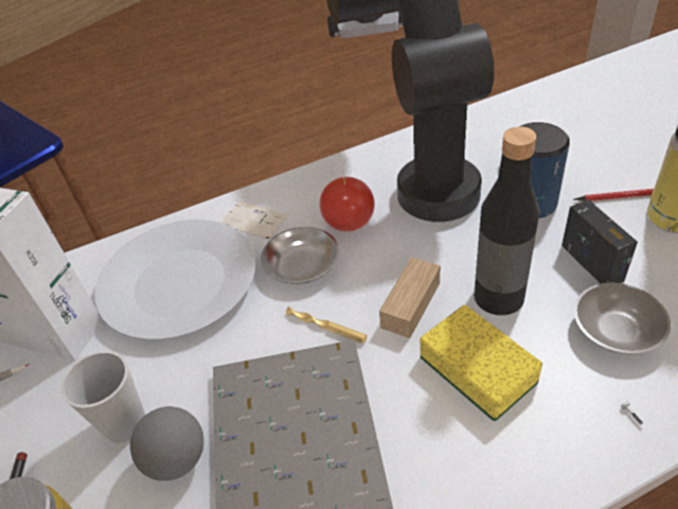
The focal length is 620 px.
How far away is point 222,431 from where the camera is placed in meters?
0.645

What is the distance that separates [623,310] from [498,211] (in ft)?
0.695

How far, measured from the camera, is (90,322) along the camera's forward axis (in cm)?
76.1

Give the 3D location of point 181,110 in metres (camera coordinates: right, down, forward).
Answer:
(-0.643, -0.586, 2.547)

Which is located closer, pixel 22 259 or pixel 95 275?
pixel 22 259

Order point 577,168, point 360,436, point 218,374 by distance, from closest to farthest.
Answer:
point 360,436
point 218,374
point 577,168

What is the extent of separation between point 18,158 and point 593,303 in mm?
1432

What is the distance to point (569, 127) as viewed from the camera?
973 millimetres

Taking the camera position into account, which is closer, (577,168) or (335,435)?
(335,435)

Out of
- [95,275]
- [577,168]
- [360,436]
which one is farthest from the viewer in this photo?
[577,168]

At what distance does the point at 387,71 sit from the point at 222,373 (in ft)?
7.008

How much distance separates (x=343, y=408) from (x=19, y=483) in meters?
0.302

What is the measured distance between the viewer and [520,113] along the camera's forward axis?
101.2 centimetres

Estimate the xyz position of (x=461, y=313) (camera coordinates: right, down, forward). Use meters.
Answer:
(0.136, 0.065, 0.692)

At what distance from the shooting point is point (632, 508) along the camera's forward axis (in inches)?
50.28

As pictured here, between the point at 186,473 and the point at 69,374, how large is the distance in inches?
6.06

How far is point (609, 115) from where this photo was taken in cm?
98.6

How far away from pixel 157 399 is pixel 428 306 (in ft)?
1.082

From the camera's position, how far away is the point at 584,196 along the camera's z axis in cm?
84.7

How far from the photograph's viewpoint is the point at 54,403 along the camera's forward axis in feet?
2.313

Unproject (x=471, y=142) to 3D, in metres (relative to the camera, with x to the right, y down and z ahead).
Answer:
(0.207, -0.174, 0.971)

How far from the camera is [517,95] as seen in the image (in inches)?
41.34

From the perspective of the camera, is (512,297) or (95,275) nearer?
(512,297)
